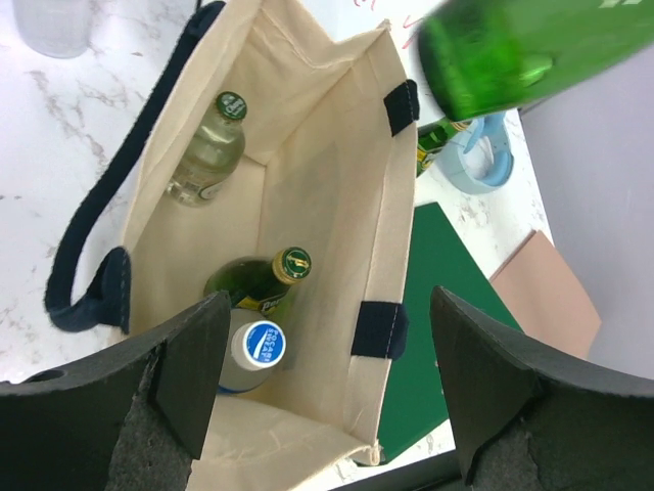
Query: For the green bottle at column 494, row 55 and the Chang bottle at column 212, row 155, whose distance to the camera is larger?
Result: the Chang bottle
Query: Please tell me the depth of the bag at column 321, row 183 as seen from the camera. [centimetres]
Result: 41.9 cm
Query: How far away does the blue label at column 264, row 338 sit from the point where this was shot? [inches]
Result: 10.0 in
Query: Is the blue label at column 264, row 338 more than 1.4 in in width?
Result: no
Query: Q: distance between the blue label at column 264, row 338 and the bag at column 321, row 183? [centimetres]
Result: 20.8 cm
